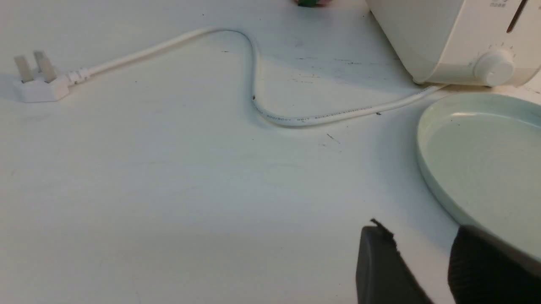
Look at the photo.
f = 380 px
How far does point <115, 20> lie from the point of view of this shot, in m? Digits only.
0.42
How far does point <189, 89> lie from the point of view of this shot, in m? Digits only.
0.34
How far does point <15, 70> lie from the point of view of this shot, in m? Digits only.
0.33
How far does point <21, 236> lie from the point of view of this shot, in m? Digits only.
0.22
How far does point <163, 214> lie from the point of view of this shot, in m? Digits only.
0.24
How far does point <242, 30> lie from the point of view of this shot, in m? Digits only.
0.43
